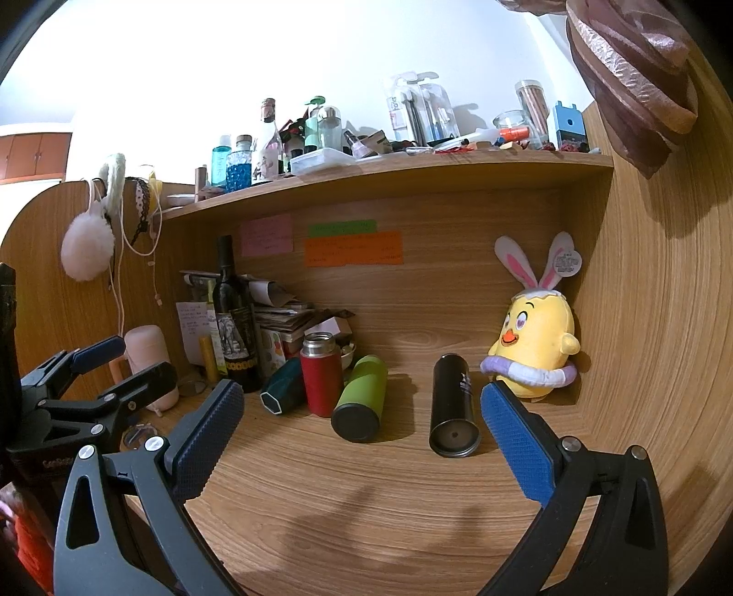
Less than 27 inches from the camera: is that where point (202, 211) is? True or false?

true

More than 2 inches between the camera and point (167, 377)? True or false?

true

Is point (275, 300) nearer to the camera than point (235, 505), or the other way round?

point (235, 505)

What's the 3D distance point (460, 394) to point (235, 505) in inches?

12.4

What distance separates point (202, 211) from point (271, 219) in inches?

8.2

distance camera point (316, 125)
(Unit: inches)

17.7

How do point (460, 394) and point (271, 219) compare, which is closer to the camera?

point (460, 394)

